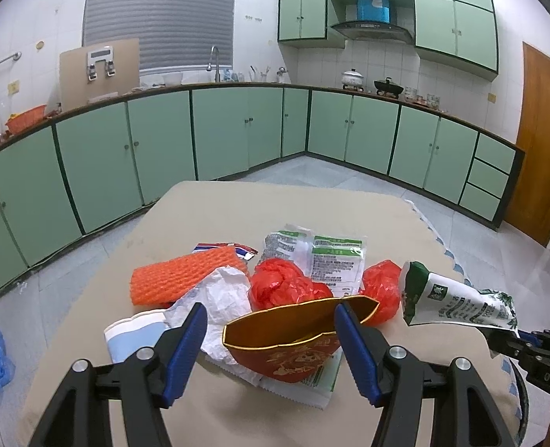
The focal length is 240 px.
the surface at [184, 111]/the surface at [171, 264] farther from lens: The surface at [184, 111]
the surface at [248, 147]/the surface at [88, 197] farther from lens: The surface at [248, 147]
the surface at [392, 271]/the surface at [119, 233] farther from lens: The surface at [119, 233]
